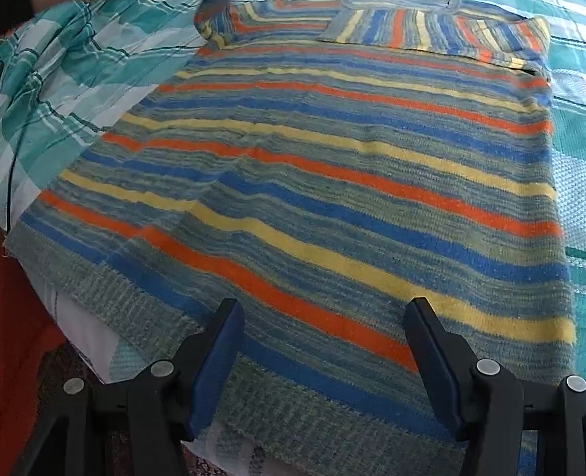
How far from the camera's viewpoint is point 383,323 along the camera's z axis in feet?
0.407

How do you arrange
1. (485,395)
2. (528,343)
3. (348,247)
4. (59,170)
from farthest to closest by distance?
(59,170) → (348,247) → (528,343) → (485,395)

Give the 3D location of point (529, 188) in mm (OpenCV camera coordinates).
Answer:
(129, -26, 140)

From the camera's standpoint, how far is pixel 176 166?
0.213 metres

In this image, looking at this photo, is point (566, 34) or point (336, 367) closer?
point (336, 367)

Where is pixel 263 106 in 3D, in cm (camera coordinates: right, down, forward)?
(-2.4, -10.0, 23.3)

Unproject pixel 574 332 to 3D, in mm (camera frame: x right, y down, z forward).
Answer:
(113, 42, 89)

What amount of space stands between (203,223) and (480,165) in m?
0.161

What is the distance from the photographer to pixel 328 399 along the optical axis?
0.110m

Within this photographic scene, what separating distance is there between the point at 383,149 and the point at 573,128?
0.158 m

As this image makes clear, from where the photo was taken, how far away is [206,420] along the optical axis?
0.074 metres

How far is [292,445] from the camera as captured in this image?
10.1 centimetres

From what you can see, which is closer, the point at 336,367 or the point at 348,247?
the point at 336,367

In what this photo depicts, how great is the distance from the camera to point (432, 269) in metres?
0.132

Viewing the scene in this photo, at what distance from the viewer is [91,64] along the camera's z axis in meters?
0.470

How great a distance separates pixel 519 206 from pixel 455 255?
1.96 inches

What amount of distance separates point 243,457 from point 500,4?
0.575 meters

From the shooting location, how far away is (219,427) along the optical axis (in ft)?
0.379

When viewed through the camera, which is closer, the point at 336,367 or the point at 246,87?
the point at 336,367

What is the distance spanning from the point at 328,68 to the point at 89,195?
22.8 cm

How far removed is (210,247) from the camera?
164 millimetres

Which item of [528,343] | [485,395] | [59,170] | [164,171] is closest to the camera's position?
[485,395]
